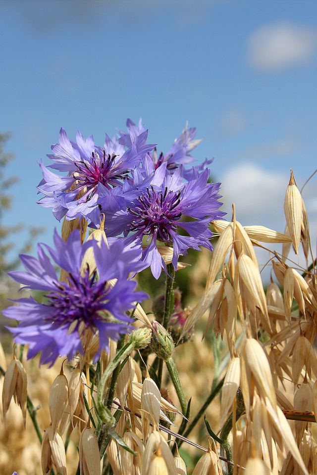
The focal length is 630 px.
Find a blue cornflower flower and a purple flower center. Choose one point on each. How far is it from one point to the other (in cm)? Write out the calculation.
Blue cornflower flower: at (74, 298), depth: about 15.9 cm
Purple flower center: at (78, 301), depth: about 15.9 cm
Offset across the image: about 0.1 cm
Depth offset = 15.9 - 15.9 = 0.0 cm
Straight-line distance = sqrt(offset across the image^2 + depth offset^2) = sqrt(0.1^2 + 0.0^2) = 0.1 cm
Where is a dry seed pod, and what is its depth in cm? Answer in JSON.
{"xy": [293, 212], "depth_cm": 20.3}
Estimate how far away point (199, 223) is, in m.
0.20
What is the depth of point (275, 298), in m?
0.24
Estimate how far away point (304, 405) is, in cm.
19.5
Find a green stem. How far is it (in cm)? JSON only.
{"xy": [203, 409], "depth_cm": 22.3}
